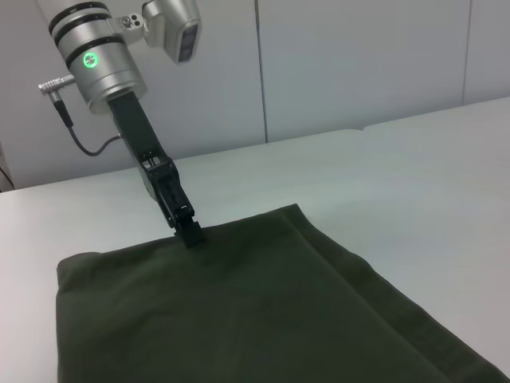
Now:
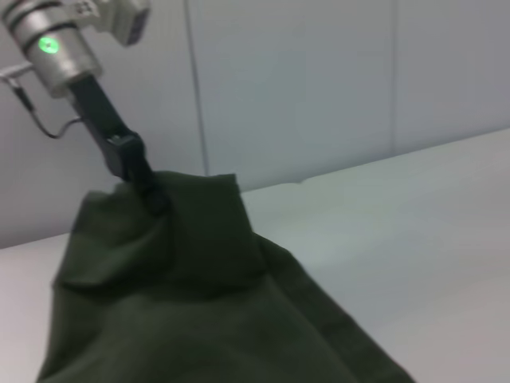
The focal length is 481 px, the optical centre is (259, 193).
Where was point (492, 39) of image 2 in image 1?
out of view
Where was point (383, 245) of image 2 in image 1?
[452, 197]
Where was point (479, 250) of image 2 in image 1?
out of view
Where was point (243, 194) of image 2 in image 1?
[301, 139]
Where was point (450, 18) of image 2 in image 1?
out of view
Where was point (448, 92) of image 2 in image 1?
out of view
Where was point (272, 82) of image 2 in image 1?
[339, 20]
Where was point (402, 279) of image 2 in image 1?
[473, 233]
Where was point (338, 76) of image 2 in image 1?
[411, 15]
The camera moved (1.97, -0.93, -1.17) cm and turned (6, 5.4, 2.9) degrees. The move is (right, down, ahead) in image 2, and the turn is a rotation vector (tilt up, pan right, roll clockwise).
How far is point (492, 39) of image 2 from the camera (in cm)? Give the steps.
Same point in image 1: out of view, so can't triangulate
Depth by eye: about 98.6 cm
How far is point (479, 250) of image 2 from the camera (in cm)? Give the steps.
Same point in image 1: out of view, so can't triangulate
Depth by eye: about 54.0 cm
